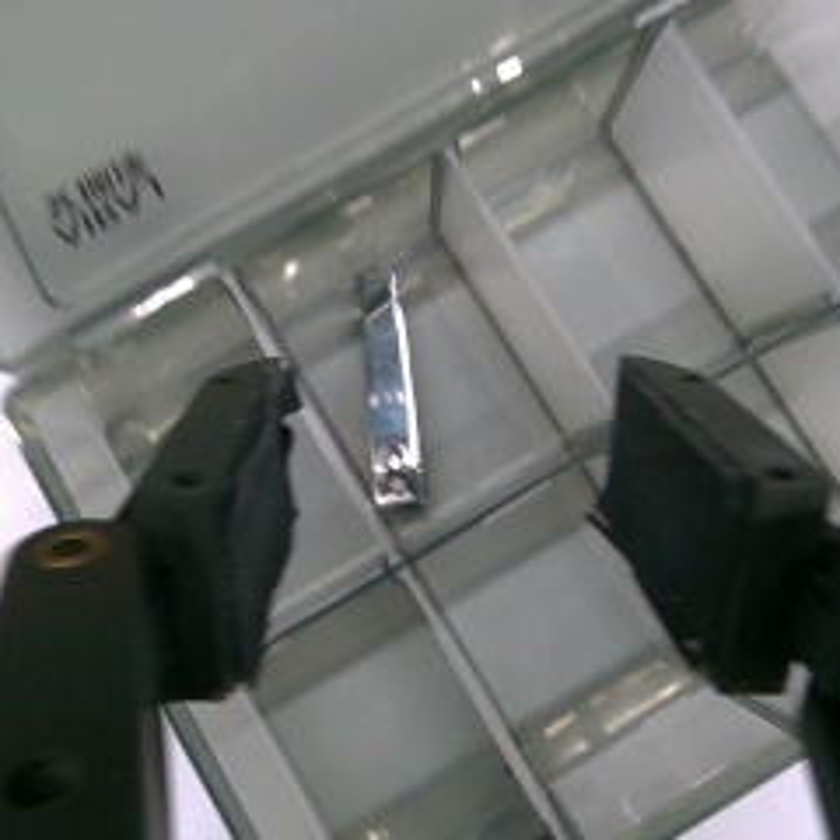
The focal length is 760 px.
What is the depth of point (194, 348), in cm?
18.0
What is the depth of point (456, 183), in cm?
14.8
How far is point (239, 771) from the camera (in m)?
0.169
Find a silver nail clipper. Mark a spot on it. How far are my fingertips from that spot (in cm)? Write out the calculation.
Where the fingertips would meet: at (470, 433), depth ~ 11.2 cm
Silver nail clipper: at (393, 393), depth ~ 17.9 cm
Ahead = object depth - fingertip depth = 17.9 - 11.2 = 6.7 cm
Right of the fingertips ~ -1.2 cm
Down from the fingertips ~ -0.8 cm
Straight-line distance = sqrt(ahead**2 + right**2 + down**2) = sqrt(6.7**2 + (-1.2)**2 + (-0.8)**2) = 6.9 cm
